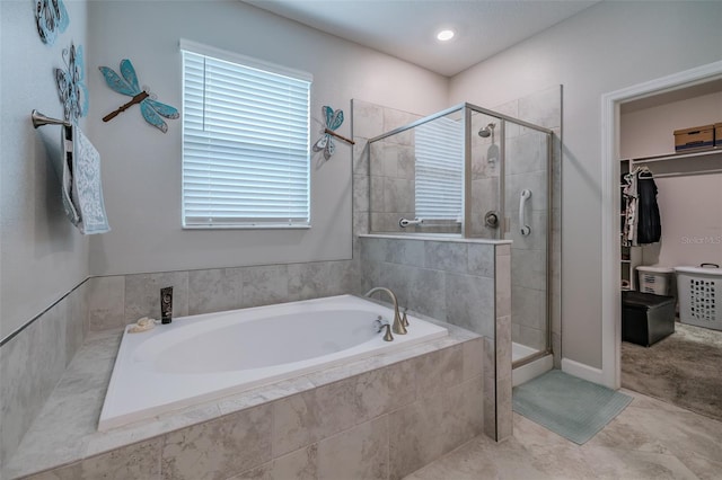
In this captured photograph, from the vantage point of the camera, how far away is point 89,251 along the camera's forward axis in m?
1.81

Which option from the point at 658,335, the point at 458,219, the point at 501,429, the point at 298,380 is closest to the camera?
the point at 298,380

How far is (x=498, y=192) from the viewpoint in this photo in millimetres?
2311

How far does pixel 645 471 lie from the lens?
148cm

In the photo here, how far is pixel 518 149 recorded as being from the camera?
2.50 m

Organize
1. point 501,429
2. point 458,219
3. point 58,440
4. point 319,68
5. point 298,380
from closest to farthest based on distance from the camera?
1. point 58,440
2. point 298,380
3. point 501,429
4. point 458,219
5. point 319,68

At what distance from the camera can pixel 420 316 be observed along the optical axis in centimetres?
210

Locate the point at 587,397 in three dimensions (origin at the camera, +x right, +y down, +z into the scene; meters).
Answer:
(1.48, 1.03, 2.13)

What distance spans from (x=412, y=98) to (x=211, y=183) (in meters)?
1.99

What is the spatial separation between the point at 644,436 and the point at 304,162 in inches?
104

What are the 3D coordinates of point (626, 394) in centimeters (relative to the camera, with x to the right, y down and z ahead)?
(176, 102, 215)

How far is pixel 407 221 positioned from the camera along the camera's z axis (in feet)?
8.84

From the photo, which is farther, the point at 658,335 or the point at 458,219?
the point at 658,335

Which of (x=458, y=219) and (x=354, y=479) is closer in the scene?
(x=354, y=479)

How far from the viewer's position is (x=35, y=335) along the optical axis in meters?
0.99

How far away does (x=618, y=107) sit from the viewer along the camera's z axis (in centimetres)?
221

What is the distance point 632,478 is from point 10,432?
7.41ft

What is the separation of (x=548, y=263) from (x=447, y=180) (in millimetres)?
1086

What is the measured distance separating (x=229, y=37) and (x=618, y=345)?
3354 mm

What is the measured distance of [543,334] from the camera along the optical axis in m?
2.54

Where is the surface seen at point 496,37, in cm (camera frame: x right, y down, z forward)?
(111, -165, 265)

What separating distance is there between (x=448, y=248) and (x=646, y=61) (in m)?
1.74

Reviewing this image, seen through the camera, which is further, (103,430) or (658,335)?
(658,335)
